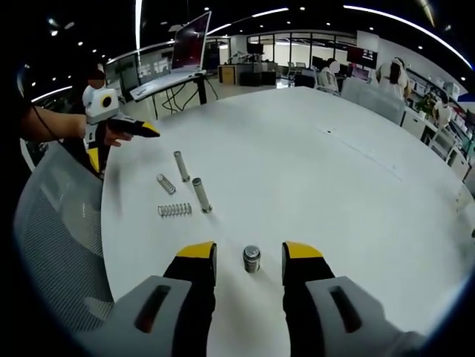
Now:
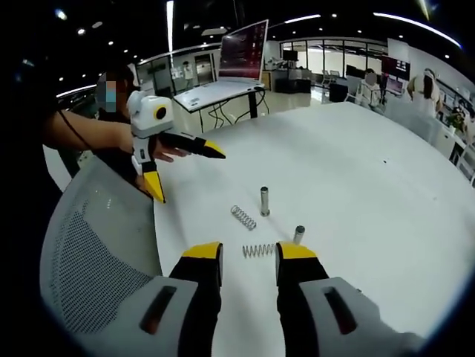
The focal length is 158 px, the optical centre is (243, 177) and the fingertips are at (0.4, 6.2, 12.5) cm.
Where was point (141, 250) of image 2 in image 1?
[92, 227]
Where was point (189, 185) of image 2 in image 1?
[132, 164]
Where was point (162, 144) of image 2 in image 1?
[112, 130]
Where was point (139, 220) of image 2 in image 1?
[90, 199]
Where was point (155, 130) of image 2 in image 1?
[103, 117]
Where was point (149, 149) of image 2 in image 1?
[97, 133]
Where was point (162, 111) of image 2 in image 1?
[107, 100]
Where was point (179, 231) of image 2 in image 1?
[119, 206]
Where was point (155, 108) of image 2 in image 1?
[102, 97]
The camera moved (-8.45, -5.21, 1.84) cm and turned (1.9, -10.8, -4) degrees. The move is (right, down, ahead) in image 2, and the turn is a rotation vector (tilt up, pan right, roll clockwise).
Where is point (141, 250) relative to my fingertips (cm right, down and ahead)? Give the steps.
In image 1: (92, 227)
Lens distortion: too large to triangulate
Depth ≈ 21.1 cm
Right of the camera ≈ -17.9 cm
Down from the camera ≈ 12.8 cm
From the fingertips = (right, down, depth) - fingertips = (-17.9, 12.8, 21.1) - (0.4, 6.2, 12.5) = (-18.3, 6.6, 8.6) cm
Between the fingers? no
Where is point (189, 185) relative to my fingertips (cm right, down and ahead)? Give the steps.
In image 1: (132, 164)
Lens distortion: too large to triangulate
Depth ≈ 34.5 cm
Right of the camera ≈ -12.4 cm
Down from the camera ≈ 1.9 cm
From the fingertips = (right, down, depth) - fingertips = (-12.4, 1.9, 34.5) - (0.4, 6.2, 12.5) = (-12.8, -4.3, 22.0) cm
Between the fingers? no
